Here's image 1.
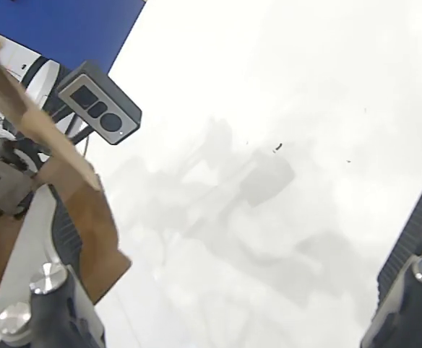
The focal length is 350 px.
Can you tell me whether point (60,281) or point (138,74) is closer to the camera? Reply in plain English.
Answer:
Comparing point (60,281) and point (138,74), the smaller distance from the camera belongs to point (60,281).
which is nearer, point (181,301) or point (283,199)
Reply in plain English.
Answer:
Measured from the camera, the closer of point (181,301) and point (283,199) is point (283,199).
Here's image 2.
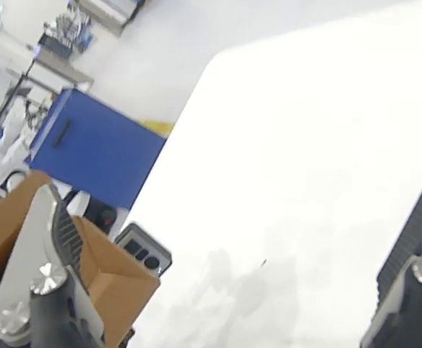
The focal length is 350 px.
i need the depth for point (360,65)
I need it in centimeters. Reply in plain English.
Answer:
The camera is separated from point (360,65) by 45.9 centimeters.
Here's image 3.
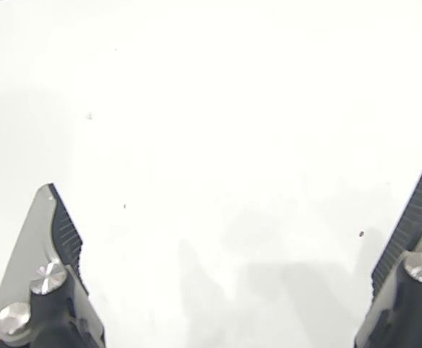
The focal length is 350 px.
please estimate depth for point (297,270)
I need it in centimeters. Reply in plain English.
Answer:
Point (297,270) appears at a camera distance of 21.7 centimeters.
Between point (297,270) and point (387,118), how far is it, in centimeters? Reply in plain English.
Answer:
Measured point to point, point (387,118) and point (297,270) are 12.4 centimeters apart.
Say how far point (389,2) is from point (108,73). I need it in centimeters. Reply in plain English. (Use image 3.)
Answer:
Taking depth into account, point (389,2) and point (108,73) are 26.7 centimeters apart.
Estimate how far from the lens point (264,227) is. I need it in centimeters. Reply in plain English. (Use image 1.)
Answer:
Point (264,227) lies at roughly 33.1 centimeters from the camera.
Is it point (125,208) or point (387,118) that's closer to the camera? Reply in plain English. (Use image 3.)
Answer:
Depth-wise, of point (125,208) and point (387,118), the nearer is point (387,118).
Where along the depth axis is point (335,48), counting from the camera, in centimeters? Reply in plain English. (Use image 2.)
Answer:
Looking through the camera, point (335,48) is about 51.6 centimeters away.
